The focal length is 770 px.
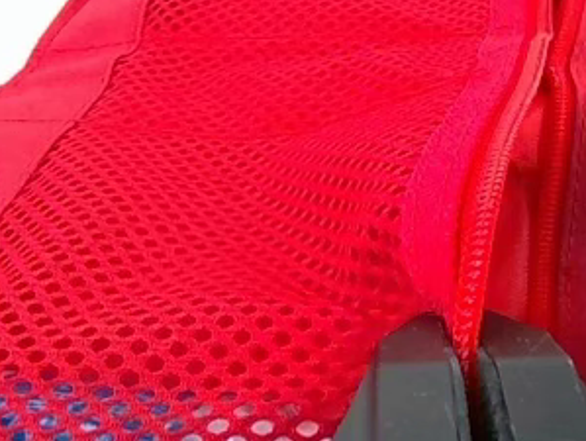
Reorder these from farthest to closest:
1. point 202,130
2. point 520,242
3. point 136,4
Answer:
point 136,4
point 202,130
point 520,242

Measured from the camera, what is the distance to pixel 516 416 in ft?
0.211

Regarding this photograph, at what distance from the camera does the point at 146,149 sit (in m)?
0.164

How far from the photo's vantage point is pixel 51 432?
3.96 inches

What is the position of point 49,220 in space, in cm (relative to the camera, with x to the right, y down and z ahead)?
(-4.4, 0.0, 14.6)

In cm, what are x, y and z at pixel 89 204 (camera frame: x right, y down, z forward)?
(-3.7, -0.3, 14.8)

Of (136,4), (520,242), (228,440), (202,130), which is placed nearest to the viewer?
(228,440)

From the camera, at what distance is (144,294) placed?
126mm

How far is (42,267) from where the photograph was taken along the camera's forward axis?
13.6 cm

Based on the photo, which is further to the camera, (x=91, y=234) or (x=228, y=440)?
(x=91, y=234)

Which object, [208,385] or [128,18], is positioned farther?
[128,18]

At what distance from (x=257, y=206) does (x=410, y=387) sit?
0.079 m

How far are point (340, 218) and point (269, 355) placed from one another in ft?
0.092

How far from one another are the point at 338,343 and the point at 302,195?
1.67 inches

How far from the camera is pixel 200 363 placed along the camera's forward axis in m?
0.111

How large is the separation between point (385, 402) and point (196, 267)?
0.226ft

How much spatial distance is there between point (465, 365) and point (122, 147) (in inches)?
4.26

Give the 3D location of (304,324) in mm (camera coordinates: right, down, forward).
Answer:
(2, 15, 111)

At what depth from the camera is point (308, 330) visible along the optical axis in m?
0.109

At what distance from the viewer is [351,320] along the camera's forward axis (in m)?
0.107

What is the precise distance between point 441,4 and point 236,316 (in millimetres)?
113

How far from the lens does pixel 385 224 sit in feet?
0.369
